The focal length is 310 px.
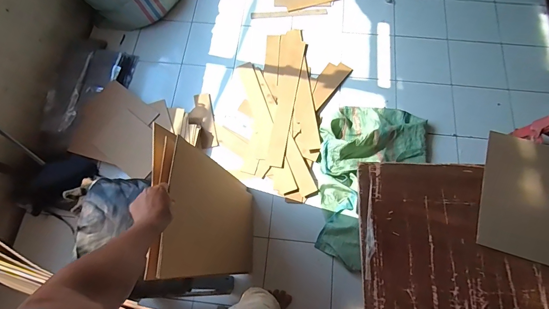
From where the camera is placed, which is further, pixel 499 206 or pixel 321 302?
pixel 321 302

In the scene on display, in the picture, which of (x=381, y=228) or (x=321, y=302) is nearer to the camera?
(x=381, y=228)

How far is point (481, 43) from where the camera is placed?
190.3 cm

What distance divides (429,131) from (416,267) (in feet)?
4.44

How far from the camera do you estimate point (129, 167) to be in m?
1.63

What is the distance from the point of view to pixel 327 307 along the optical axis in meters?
1.36

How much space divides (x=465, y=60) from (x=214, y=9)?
157.6 centimetres

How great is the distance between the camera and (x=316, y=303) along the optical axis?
137.6 cm

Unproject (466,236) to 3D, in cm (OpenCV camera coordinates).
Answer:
(35.8, 15.2, 57.7)

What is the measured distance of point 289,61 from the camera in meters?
1.82

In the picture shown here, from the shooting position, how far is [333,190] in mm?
1516

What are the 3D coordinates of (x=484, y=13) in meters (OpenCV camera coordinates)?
(1.349, -0.903, 1.986)

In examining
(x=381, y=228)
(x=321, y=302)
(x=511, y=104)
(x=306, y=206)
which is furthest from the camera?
(x=511, y=104)

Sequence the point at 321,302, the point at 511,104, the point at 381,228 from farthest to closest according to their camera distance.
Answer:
the point at 511,104, the point at 321,302, the point at 381,228

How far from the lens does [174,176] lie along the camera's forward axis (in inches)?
49.31

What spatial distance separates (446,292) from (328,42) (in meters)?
1.61

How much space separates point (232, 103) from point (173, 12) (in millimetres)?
814

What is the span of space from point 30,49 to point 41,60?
2.92 inches

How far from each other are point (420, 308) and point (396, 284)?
5.1cm

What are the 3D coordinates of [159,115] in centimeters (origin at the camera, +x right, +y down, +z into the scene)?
(-59.7, -20.5, 161.3)

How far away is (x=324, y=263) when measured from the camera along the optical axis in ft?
4.69

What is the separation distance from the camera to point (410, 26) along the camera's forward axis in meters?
1.93
